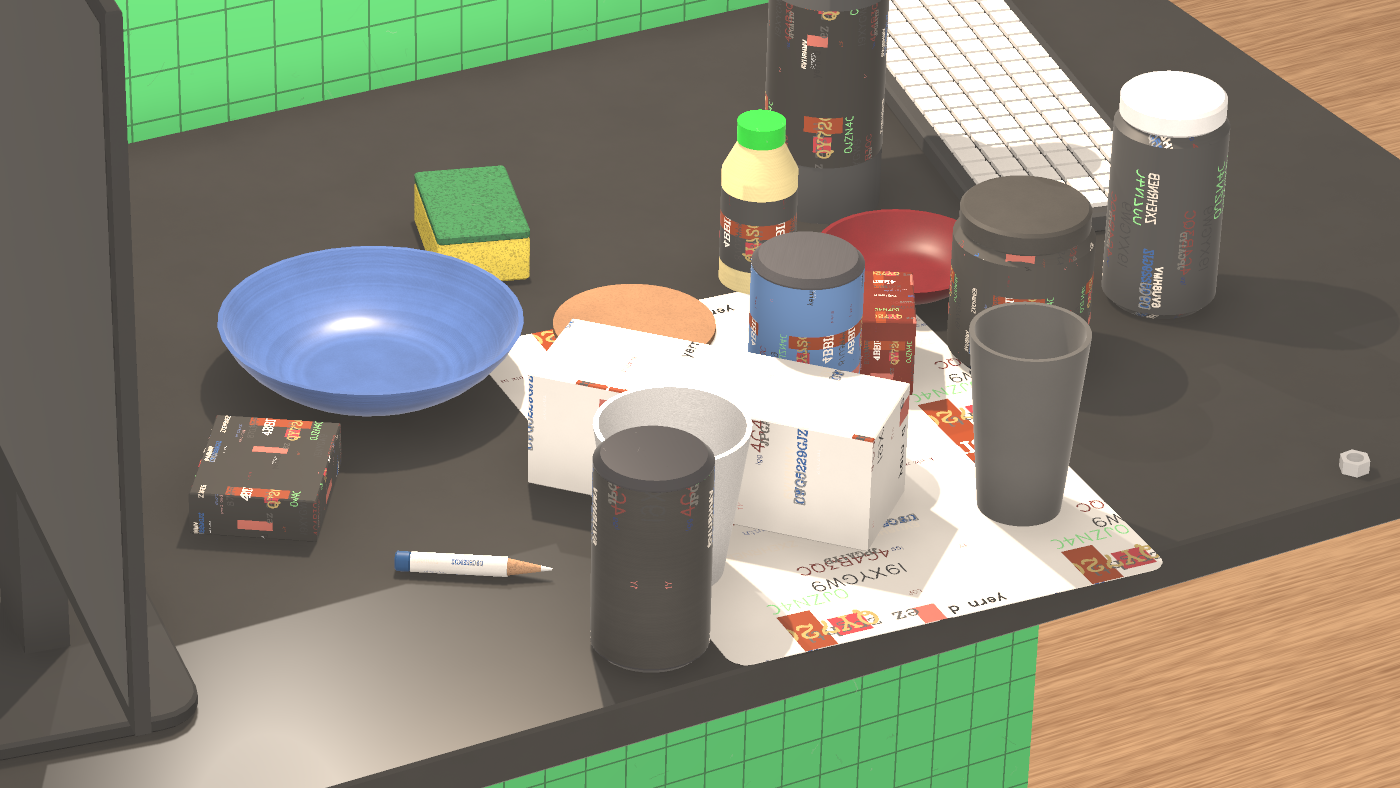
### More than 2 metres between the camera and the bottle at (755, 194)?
yes

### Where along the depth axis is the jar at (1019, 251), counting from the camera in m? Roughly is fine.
2.8 metres

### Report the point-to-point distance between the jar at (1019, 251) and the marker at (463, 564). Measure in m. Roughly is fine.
0.4 metres

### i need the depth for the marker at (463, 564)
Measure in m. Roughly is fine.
2.7 metres

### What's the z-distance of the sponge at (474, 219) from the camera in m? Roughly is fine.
3.0 metres

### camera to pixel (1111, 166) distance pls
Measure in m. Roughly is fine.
2.9 metres

